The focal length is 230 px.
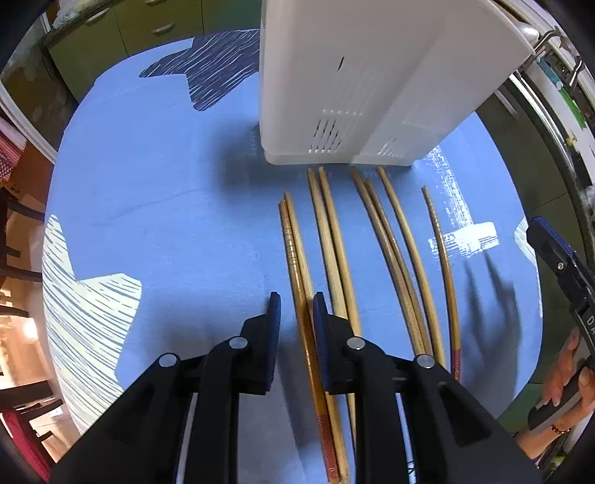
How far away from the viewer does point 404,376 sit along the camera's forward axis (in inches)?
2.46

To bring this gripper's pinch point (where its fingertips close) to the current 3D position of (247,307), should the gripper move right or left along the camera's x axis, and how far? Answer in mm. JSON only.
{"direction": "left", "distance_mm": 29}

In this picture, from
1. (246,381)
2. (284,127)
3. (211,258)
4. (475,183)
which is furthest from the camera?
(475,183)

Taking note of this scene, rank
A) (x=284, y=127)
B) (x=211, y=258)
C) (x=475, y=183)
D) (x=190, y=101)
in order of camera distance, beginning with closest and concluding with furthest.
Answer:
(x=284, y=127) < (x=211, y=258) < (x=190, y=101) < (x=475, y=183)

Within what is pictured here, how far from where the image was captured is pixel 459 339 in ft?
0.490

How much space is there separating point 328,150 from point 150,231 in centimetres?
13.6

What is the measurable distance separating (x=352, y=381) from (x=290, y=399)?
0.276 feet

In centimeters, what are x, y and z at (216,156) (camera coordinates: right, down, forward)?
(-6.0, -6.6, 15.7)

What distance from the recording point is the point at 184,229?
141 mm

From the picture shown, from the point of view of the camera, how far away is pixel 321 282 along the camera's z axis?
145 millimetres

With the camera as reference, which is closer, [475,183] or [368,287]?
[368,287]

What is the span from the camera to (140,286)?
0.417 ft

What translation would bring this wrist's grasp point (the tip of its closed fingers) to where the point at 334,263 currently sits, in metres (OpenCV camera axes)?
(0.026, -0.022, 0.016)

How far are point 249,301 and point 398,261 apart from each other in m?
0.108

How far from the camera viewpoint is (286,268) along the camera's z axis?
0.474 ft

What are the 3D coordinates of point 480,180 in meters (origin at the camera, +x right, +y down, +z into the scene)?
(0.221, -0.075, 0.200)

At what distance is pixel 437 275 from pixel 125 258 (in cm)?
23.9

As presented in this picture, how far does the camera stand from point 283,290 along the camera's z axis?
5.54 inches

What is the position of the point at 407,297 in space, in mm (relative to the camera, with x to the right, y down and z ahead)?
(82, 39, 149)

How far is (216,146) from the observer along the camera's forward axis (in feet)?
0.523

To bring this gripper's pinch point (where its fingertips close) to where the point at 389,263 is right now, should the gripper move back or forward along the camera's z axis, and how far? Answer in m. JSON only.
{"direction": "forward", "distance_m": 0.024}

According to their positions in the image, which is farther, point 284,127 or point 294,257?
point 294,257

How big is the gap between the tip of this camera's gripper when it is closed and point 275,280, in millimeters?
20

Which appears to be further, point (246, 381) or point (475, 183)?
point (475, 183)

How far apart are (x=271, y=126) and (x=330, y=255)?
0.288 feet

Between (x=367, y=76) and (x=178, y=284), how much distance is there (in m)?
0.159

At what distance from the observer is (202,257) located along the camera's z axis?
0.139 m
